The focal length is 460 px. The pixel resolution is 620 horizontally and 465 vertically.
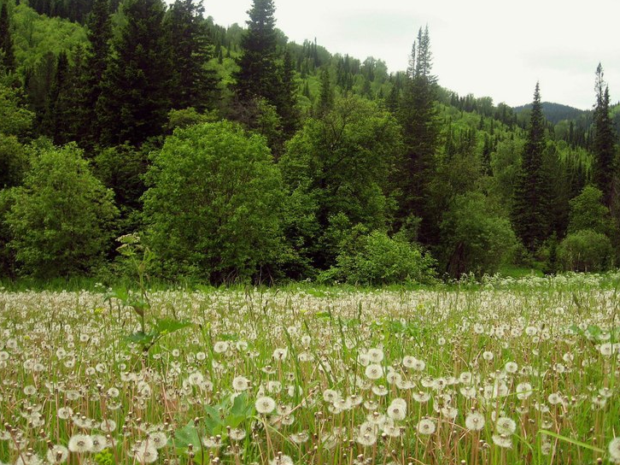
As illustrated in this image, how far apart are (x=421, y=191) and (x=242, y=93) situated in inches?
906

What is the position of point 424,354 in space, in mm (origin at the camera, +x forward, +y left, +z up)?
(3377, -851, -907)

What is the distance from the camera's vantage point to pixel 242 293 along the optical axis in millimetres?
8099

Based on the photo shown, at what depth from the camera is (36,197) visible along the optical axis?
2479 cm

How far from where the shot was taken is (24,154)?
35.5 metres

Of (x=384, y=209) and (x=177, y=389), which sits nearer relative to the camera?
(x=177, y=389)

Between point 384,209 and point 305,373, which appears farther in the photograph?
point 384,209

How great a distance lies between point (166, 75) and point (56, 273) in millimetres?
27062

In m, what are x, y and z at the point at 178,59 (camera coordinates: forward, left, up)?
(47.40, 13.47, 17.80)

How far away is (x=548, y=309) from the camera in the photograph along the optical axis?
5760 mm

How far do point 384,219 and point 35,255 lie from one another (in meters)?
24.3

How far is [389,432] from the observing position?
167 centimetres

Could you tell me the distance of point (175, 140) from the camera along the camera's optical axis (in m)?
28.4

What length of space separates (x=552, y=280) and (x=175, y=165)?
20029mm

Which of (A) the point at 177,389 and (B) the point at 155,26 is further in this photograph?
(B) the point at 155,26

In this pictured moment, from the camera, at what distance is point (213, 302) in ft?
23.8

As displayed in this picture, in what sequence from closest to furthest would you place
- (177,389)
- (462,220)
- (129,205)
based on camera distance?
(177,389), (129,205), (462,220)

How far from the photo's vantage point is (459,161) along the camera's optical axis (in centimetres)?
5113

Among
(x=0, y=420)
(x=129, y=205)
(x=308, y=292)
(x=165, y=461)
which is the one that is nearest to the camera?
(x=165, y=461)

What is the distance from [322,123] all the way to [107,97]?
71.8 feet

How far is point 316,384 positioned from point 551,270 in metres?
59.3

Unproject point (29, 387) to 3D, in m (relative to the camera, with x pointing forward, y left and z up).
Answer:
(2.44, 1.48, -0.82)

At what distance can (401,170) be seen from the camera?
50.9 meters
